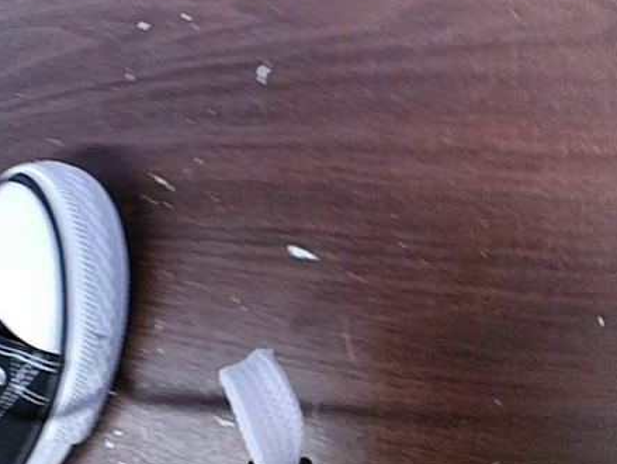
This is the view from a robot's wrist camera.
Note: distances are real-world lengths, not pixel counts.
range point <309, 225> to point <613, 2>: 14.5 centimeters
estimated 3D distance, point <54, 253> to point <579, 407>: 17.6 centimeters
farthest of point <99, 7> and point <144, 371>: point <99, 7>
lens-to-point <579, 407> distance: 12.8 centimeters
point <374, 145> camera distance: 15.6 centimeters
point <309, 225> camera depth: 15.8 centimeters
